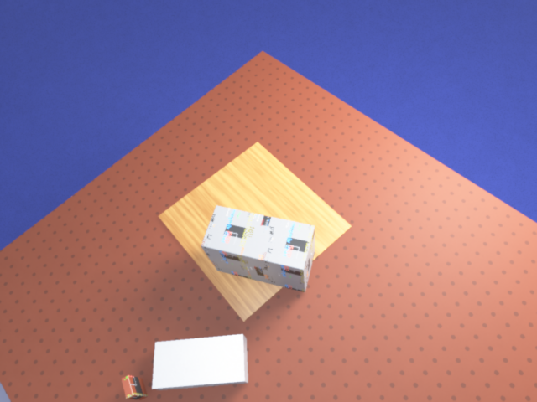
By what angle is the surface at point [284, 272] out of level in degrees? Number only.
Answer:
90
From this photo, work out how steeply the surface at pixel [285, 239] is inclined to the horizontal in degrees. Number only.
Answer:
0
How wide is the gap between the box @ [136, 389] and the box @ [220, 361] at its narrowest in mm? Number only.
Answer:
21
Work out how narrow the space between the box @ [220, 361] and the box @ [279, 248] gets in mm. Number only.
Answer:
95
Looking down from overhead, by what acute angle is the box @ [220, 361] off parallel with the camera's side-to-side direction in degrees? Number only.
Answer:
4
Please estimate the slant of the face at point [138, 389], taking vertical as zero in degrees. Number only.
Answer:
0
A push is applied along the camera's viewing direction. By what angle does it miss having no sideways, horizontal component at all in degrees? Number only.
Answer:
29
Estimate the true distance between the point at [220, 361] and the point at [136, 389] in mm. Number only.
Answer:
128
